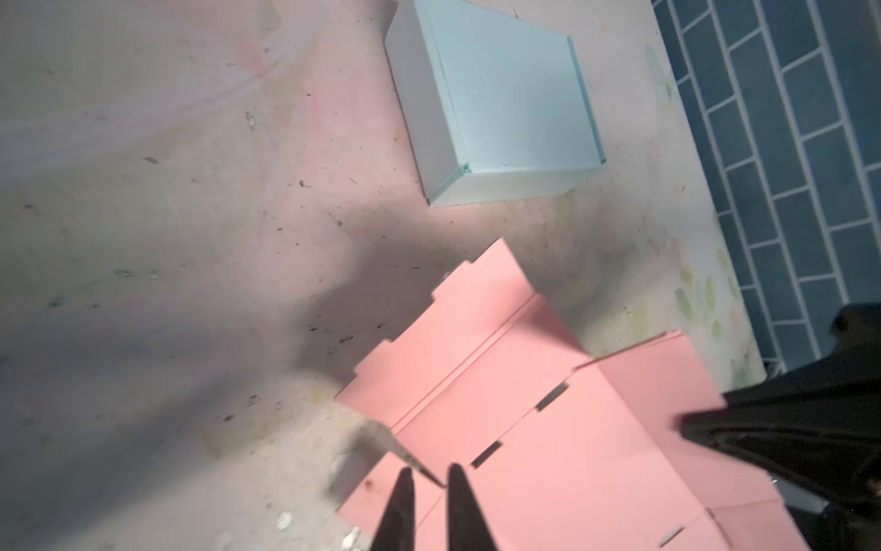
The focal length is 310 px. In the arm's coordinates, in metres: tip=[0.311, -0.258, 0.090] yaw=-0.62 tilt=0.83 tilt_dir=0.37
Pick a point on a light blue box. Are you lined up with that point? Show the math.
Light blue box: pixel (487, 73)
Going straight down, the gripper lands at: (345, 435)
Offset right in the picture ≈ 0.065 m
Offset up in the picture ≈ 0.200 m
Picture right, in the arm's axes = (cos(yaw), sin(yaw)) = (cos(-0.62), sin(-0.62)) = (0.814, -0.581)
Picture up, in the arm's axes = (-sin(yaw), cos(yaw)) = (0.581, 0.814)
Move = offset right × picture right + offset up × picture up = 0.065 × (0.814, -0.581) + 0.200 × (0.581, 0.814) = (0.169, 0.125) m
Goal = tip + move = (0.311, -0.258) + (0.169, 0.125) = (0.480, -0.133) m
Distance to move = √(0.169² + 0.125²) = 0.210 m
Lined up (within 0.02 m)? 0.210 ≥ 0.02, so no
